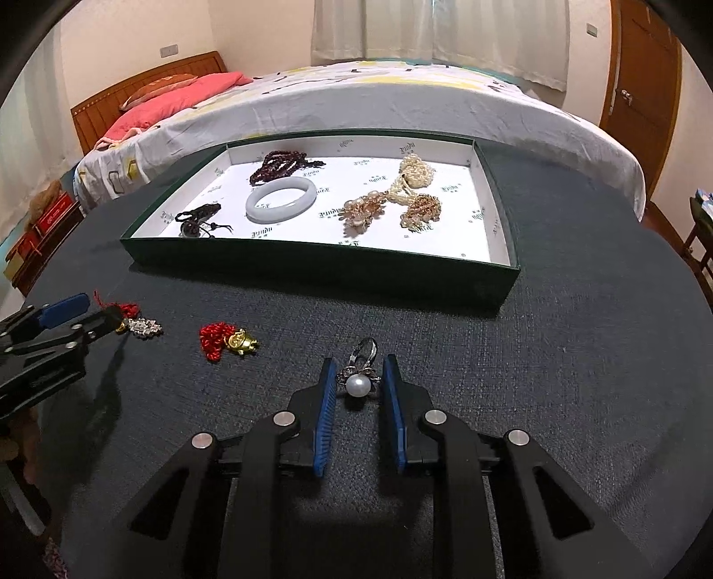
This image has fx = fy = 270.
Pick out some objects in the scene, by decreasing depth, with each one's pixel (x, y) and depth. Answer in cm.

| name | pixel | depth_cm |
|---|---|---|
| bed | [366, 94] | 38.7 |
| black cord necklace | [194, 222] | 21.9 |
| white jade bangle | [287, 211] | 21.6 |
| green jewelry box tray | [477, 267] | 12.9 |

